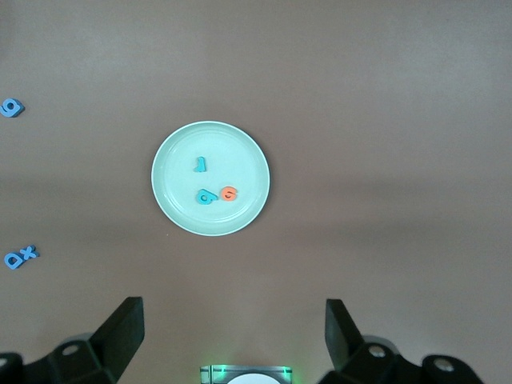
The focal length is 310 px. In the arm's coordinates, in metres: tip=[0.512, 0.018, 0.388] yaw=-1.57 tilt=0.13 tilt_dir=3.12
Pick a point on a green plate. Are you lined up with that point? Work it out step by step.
Green plate: pixel (178, 193)
Going straight down, the gripper lands at: (250, 173)
Offset right in the picture ≈ -0.127 m
Offset up in the picture ≈ -0.034 m
Picture right, in the arm's axes = (cos(yaw), sin(yaw)) = (cos(-1.57), sin(-1.57)) = (0.001, -1.000)
Picture up, in the arm's axes = (-sin(yaw), cos(yaw)) = (1.000, 0.001)
Move = offset right * picture right + offset up * picture up = -0.127 * (0.001, -1.000) + (-0.034) * (1.000, 0.001) = (-0.034, 0.127) m
New position = tip + move = (0.512, 0.018) + (-0.034, 0.127) = (0.478, 0.145) m
Distance to move = sqrt((-0.034)^2 + 0.127^2) = 0.131 m
Lined up (within 0.02 m)? 0.131 >= 0.02, so no
